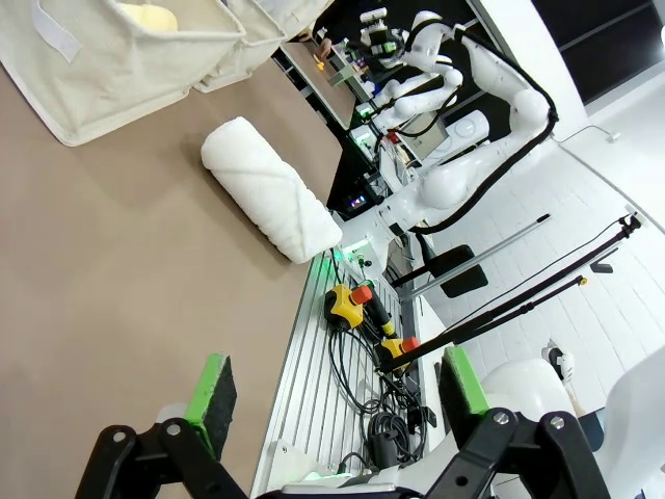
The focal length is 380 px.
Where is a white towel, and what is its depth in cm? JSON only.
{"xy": [265, 187], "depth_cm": 45.8}
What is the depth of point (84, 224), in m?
0.27
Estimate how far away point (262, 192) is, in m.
0.46
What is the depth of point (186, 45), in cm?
31.9
